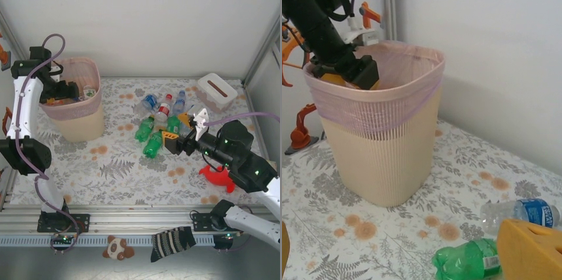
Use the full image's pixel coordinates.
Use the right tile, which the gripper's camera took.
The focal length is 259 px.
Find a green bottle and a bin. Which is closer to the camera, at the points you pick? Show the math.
Green bottle: at (469, 260), depth ≈ 41.7 cm
Bin: at (377, 139), depth ≈ 46.6 cm
Depths: 41.7 < 46.6
Closer: green bottle
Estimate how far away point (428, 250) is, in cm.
49.9
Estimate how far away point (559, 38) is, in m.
0.56
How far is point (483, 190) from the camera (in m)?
0.61
